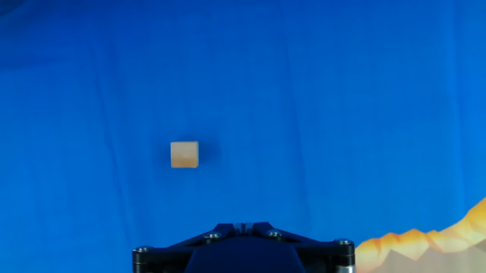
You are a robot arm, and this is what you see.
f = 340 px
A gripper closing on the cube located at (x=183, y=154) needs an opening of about 3 centimeters.
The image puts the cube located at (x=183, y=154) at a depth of 41 centimeters.
